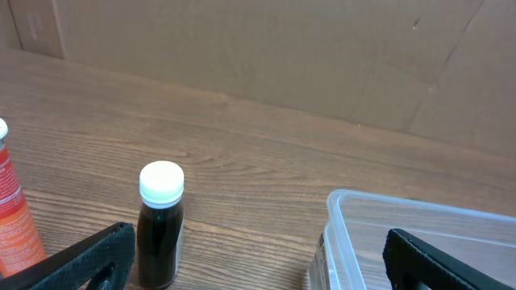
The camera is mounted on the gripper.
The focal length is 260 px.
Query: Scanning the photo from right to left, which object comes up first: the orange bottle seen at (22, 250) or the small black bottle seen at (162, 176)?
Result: the small black bottle
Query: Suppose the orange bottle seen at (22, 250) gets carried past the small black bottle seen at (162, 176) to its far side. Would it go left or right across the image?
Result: right
